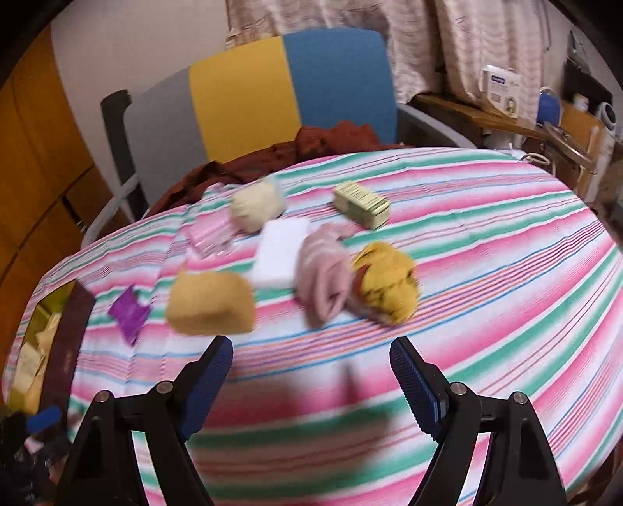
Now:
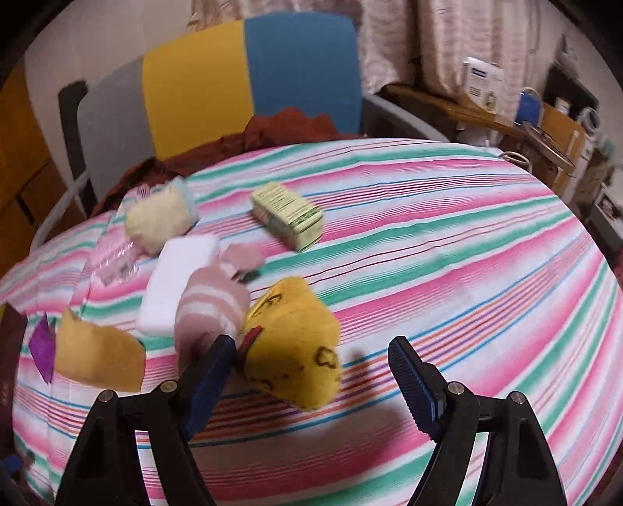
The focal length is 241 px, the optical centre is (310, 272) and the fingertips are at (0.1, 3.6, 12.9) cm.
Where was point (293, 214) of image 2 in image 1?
[369, 203]
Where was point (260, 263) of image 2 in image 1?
[351, 236]
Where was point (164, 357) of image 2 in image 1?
[275, 305]
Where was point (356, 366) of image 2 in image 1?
[422, 301]
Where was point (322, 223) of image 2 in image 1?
[389, 210]
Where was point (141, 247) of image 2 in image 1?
[239, 227]
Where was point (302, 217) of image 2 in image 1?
[377, 204]
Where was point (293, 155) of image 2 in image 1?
[355, 161]
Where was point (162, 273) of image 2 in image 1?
[270, 242]
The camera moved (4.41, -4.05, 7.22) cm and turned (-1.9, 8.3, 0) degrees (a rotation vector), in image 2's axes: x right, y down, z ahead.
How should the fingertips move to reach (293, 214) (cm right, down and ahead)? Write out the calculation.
In image 1: (369, 203)
Lens distortion: too large to triangulate
Estimated depth ≈ 19.4 cm
Right of the camera = (x − centre x) × depth ÷ focal length = (293 − 310) × 19.4 ÷ 241 = -1.4 cm
Down from the camera = (y − centre y) × depth ÷ focal length = (214 − 272) × 19.4 ÷ 241 = -4.7 cm
From the fingertips = (right, down, depth) − fingertips = (-1.4, -4.7, 19.4) − (0.1, 3.6, 12.9) = (-1.5, -8.3, 6.5) cm
Between the fingers? no
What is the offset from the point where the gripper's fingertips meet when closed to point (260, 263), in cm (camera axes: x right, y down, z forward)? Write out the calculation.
In image 1: (351, 236)
Lens distortion: small
Corrected for the turn = (351, 236) rotated by (1.9, -8.3, 0) degrees = (316, 228)
Shift in x = 316 − 260 = 56 px
Pixels from centre = 316 − 310 = 6 px
Depth = (focal length × move right − pixels from centre × move ahead) ÷ shift = (241 × 4.41 − 6 × 7.22) ÷ 56 = (1062.81 − 43.32) ÷ 56 = 1019.49 ÷ 56 = 18.2 cm
Right of the camera = (x − centre x) × depth ÷ focal length = (260 − 310) × 18.2 ÷ 241 = -3.8 cm
Down from the camera = (y − centre y) × depth ÷ focal length = (263 − 272) × 18.2 ÷ 241 = -0.7 cm
From the fingertips = (right, down, depth) − fingertips = (-3.8, -0.7, 18.2) − (0.1, 3.6, 12.9) = (-3.9, -4.3, 5.3) cm
Between the fingers? no
